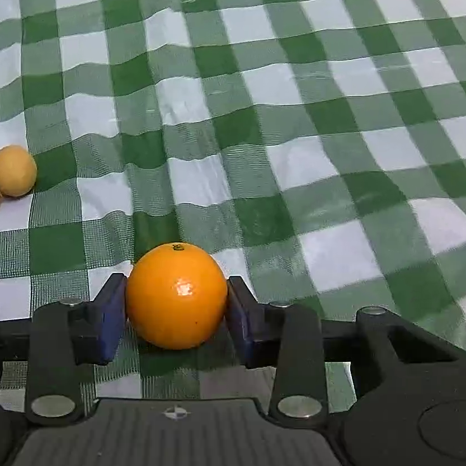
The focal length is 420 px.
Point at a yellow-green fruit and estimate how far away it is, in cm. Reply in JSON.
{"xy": [12, 169], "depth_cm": 21.1}
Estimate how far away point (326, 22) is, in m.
0.27
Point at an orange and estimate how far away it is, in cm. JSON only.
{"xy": [177, 290], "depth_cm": 12.3}
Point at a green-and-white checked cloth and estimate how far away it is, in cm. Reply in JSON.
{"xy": [332, 50], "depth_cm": 25.8}
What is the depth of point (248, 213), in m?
0.20
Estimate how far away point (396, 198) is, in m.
0.19
